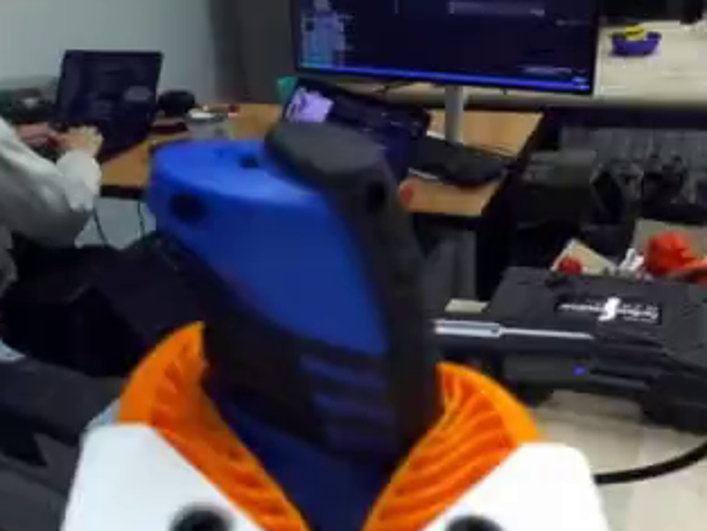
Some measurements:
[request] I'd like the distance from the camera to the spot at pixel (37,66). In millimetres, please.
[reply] 2526 mm
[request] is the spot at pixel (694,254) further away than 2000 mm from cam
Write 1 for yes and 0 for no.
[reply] 0
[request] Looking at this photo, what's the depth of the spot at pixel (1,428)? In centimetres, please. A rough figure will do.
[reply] 46 cm
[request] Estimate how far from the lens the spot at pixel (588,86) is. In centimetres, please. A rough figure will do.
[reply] 139 cm
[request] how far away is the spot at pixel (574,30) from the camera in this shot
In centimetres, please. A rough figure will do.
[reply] 137 cm
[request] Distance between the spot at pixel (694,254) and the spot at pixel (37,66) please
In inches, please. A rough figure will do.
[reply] 82 in
